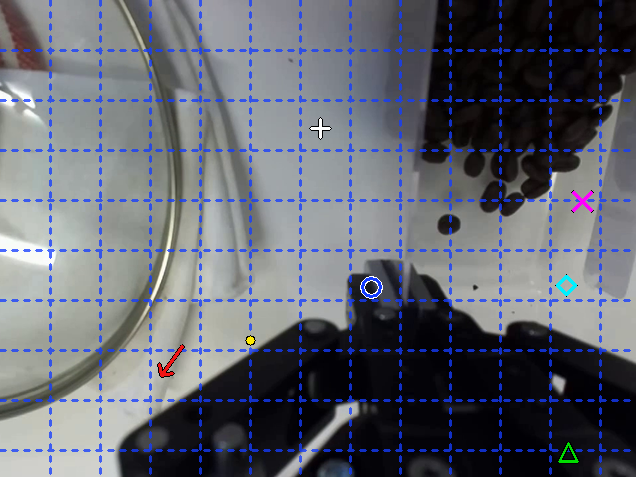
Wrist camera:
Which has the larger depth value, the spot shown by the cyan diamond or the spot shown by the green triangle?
the spot shown by the cyan diamond
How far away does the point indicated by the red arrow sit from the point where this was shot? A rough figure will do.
22 cm
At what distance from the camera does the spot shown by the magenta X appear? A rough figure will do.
23 cm
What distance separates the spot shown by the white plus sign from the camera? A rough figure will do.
20 cm
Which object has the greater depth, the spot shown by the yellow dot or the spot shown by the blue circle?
the spot shown by the yellow dot
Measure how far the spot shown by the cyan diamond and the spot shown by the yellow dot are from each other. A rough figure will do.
16 cm
